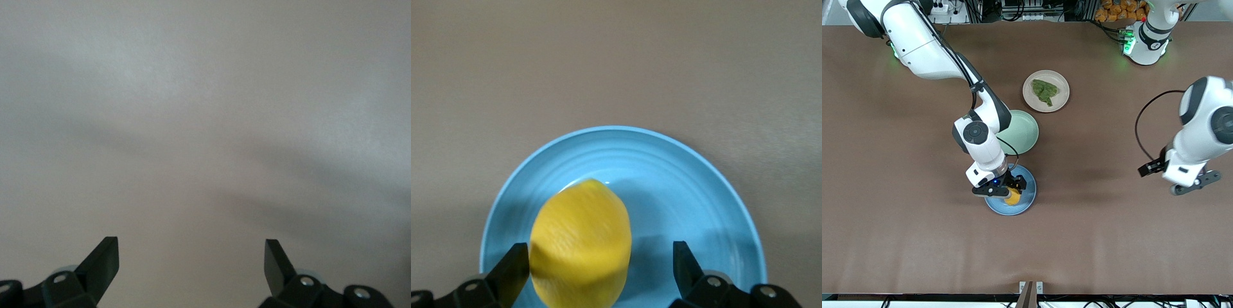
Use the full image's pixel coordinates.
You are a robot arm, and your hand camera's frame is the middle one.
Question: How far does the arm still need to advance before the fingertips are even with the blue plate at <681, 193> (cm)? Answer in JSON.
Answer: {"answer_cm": 1.3}

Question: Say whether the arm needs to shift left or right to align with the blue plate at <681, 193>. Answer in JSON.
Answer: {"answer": "right"}

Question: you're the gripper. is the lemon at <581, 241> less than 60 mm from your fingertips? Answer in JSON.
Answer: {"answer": true}

